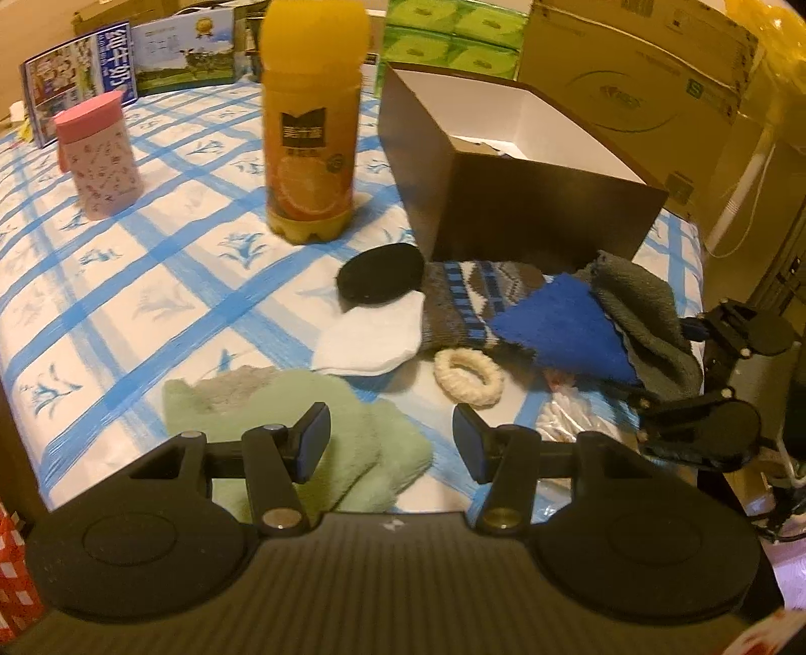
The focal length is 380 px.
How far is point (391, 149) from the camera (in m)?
0.438
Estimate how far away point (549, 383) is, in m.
0.265
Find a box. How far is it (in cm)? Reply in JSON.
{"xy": [499, 176], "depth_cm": 25.6}
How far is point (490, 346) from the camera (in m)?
0.259
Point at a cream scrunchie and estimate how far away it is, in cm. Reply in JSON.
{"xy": [482, 394], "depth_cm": 24.0}
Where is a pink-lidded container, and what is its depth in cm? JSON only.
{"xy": [107, 178], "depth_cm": 31.0}
